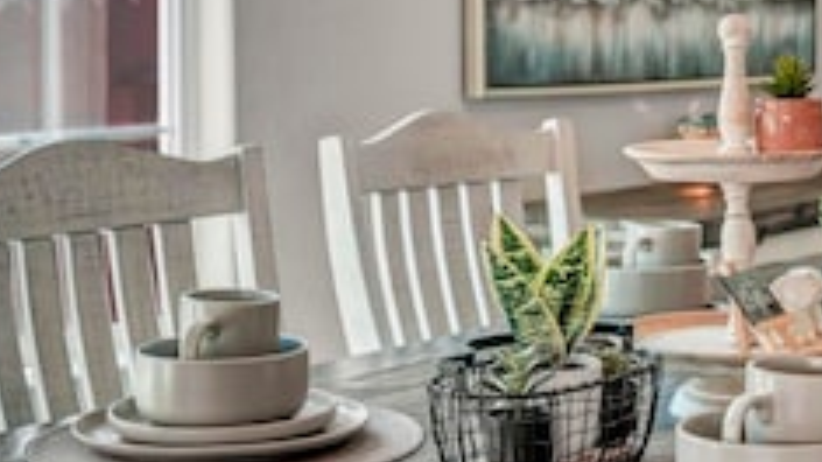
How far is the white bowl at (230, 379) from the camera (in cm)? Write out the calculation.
Edges: (130, 382), (309, 382)
Actual span ≈ 16.1 cm
Apparent span = 309 − 130 = 179 px
Focal length ≈ 1900 px
Distance from the camera = focal length × actual span / apparent span = 1900 × 16.1 / 179 = 170.9 cm
